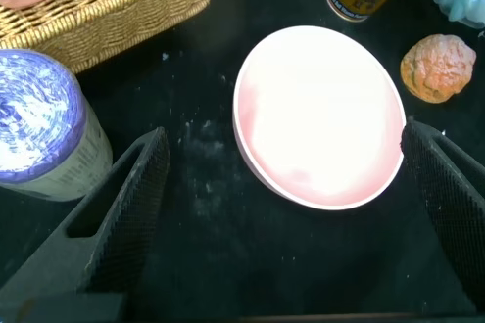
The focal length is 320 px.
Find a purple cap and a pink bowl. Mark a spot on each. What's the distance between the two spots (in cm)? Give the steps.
Purple cap: pixel (18, 99), depth: about 14.3 cm
Pink bowl: pixel (318, 114), depth: about 30.7 cm
Offset across the image: about 16.8 cm
Depth offset = 30.7 - 14.3 = 16.4 cm
Total distance = sqrt(offset across the image^2 + depth offset^2) = sqrt(16.8^2 + 16.4^2) = 23.5 cm
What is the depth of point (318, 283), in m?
0.283
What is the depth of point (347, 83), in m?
0.292
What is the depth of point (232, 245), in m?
0.268
